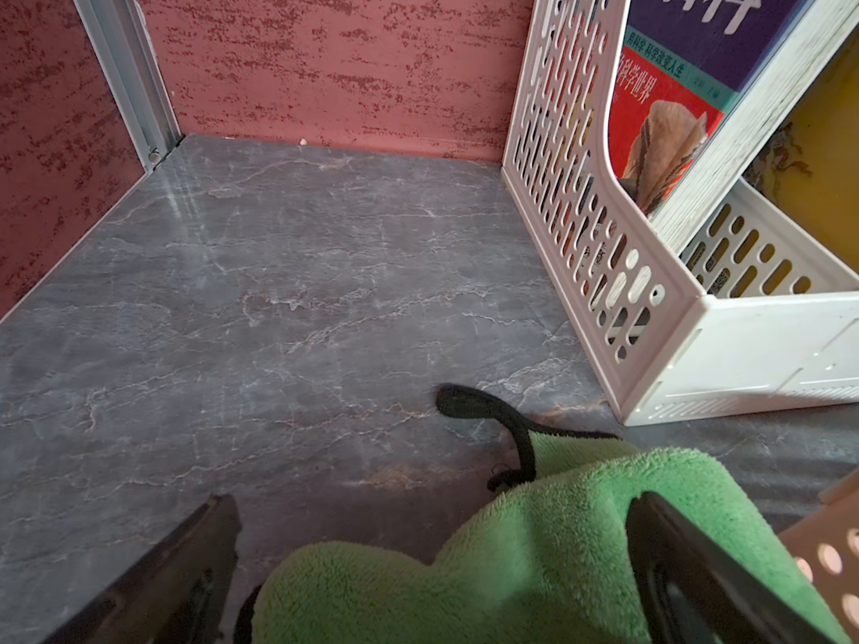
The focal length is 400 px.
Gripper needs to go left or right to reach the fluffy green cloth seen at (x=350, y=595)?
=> left
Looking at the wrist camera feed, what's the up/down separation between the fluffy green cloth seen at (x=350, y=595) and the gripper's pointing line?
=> 5.1 centimetres down
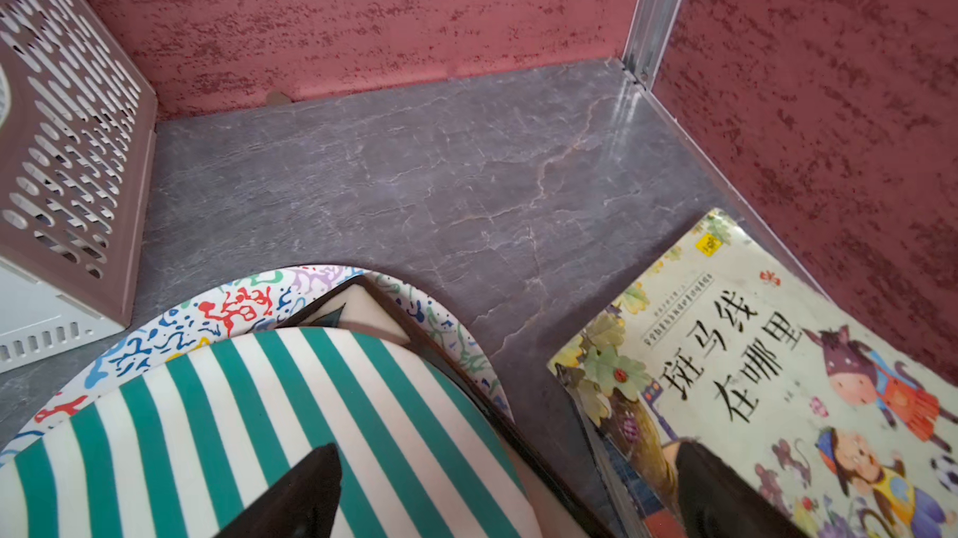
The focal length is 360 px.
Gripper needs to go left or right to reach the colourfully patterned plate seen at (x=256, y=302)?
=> left
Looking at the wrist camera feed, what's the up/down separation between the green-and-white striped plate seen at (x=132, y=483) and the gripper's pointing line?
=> 6.0 centimetres down
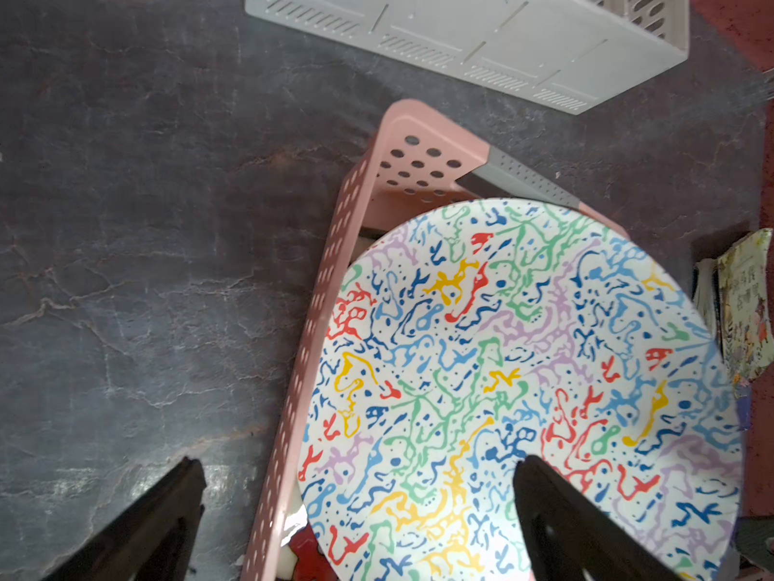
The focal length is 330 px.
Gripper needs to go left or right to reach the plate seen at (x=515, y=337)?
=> right
